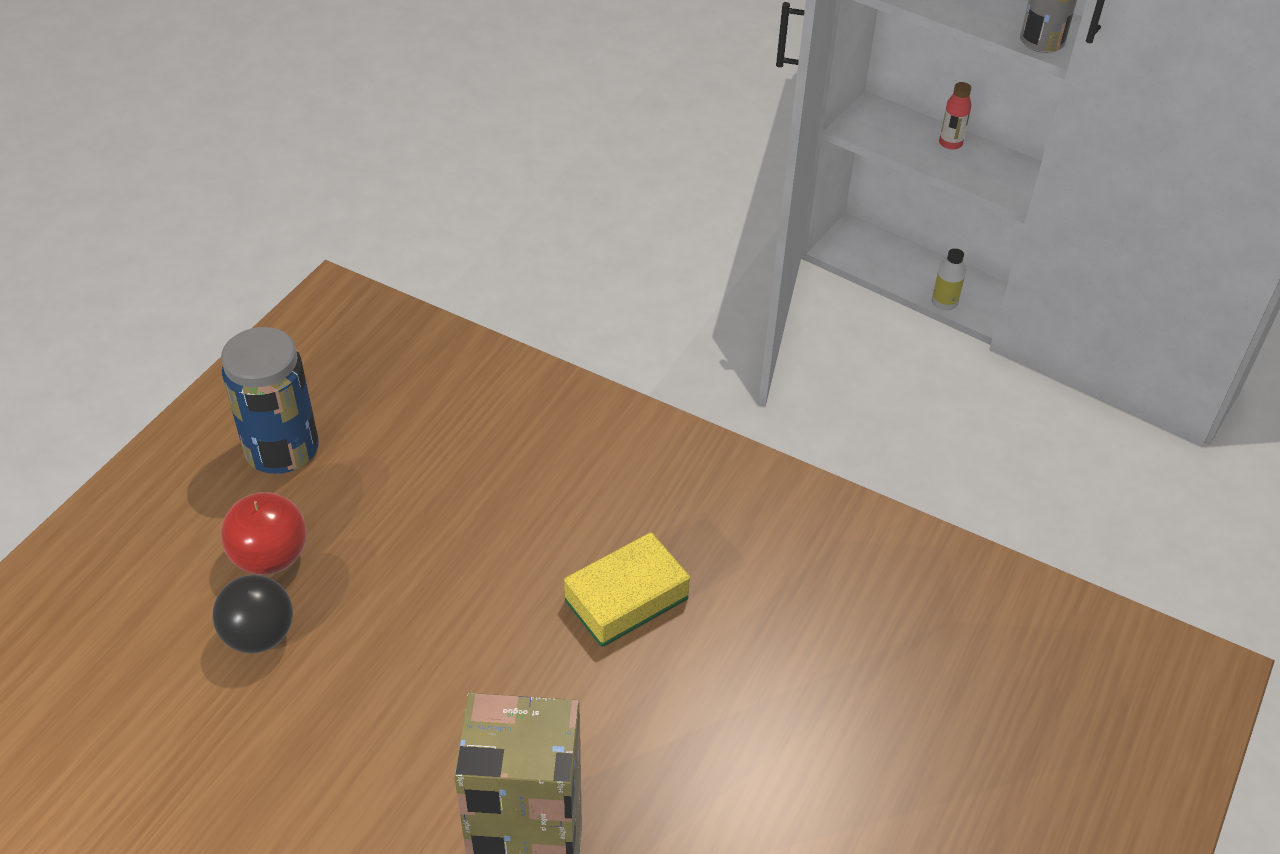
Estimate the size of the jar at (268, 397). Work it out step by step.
Actual size ~ 14.4 cm
Opposite edges: (251, 328), (287, 471)
Size in the image = sqrt((287 - 251)**2 + (471 - 328)**2) = 147 px
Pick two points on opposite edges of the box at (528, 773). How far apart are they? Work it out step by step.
Actual size ~ 8.4 cm
Opposite edges: (455, 773), (580, 773)
Size in the image = 580 - 455 = 125 px
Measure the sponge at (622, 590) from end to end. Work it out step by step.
Actual size ~ 10.1 cm
Opposite edges: (577, 616), (676, 560)
Size in the image = sqrt((676 - 577)**2 + (616 - 560)**2) = 114 px
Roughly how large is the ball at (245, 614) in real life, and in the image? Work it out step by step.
Actual size ~ 6.4 cm
Opposite edges: (213, 614), (292, 614)
Size in the image = 292 - 213 = 79 px
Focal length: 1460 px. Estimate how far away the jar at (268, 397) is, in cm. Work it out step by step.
Depth = focal length * actual size / size in the image = 1460 * 14.4 / 147 = 143.0 cm
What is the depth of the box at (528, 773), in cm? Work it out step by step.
Depth = focal length * actual size / size in the image = 1460 * 8.4 / 125 = 98.1 cm
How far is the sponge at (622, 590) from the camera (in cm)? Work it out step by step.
Depth = focal length * actual size / size in the image = 1460 * 10.1 / 114 = 129.4 cm
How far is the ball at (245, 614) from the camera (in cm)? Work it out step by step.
Depth = focal length * actual size / size in the image = 1460 * 6.4 / 79 = 118.3 cm
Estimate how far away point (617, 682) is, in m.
1.25
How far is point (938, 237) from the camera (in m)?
2.92
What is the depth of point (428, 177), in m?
3.10
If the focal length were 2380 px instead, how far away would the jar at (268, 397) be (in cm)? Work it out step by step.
Depth = focal length * actual size / size in the image = 2380 * 14.4 / 147 = 233.1 cm
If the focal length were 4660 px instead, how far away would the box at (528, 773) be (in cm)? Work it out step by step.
Depth = focal length * actual size / size in the image = 4660 * 8.4 / 125 = 313.2 cm
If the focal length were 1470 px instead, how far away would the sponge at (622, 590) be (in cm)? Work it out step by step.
Depth = focal length * actual size / size in the image = 1470 * 10.1 / 114 = 130.2 cm
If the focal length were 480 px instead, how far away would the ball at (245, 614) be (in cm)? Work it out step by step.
Depth = focal length * actual size / size in the image = 480 * 6.4 / 79 = 38.9 cm
